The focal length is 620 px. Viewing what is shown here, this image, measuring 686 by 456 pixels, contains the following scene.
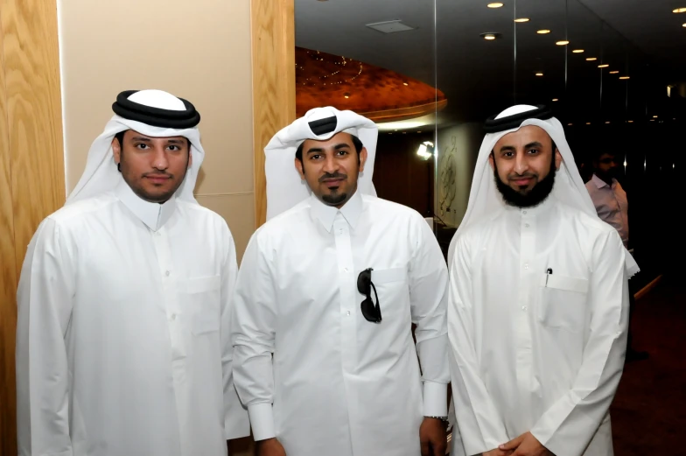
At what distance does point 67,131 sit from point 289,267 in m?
0.84

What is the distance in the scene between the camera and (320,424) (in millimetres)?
2064

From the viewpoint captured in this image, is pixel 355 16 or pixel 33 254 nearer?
pixel 33 254

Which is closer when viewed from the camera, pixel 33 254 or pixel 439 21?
pixel 33 254

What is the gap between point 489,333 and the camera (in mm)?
2148

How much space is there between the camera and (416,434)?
2.15 meters

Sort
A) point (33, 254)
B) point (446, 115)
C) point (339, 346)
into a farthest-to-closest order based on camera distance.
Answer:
point (446, 115) > point (339, 346) > point (33, 254)

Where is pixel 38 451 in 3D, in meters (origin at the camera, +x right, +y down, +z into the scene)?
(-0.81, 0.60, 1.67)

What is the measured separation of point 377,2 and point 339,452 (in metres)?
2.51

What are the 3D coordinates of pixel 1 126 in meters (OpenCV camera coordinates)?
(-0.98, -0.29, 1.79)

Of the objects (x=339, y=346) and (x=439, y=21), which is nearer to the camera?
(x=339, y=346)

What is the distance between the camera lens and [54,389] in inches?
66.5

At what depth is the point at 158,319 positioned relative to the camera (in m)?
1.87

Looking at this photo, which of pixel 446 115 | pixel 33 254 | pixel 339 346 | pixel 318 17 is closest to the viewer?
pixel 33 254

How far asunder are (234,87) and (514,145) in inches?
46.3

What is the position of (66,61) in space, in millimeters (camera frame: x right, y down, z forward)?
(-890, -536, 2010)

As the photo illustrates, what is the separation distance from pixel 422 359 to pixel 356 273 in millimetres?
412

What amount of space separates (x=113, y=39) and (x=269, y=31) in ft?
2.53

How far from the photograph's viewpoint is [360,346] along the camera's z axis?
2.05 meters

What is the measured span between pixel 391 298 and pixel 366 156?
540 mm

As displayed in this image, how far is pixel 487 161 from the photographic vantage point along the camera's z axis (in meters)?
2.38

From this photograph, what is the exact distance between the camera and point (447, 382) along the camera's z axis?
2223 mm

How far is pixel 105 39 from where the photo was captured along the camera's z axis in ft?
6.98
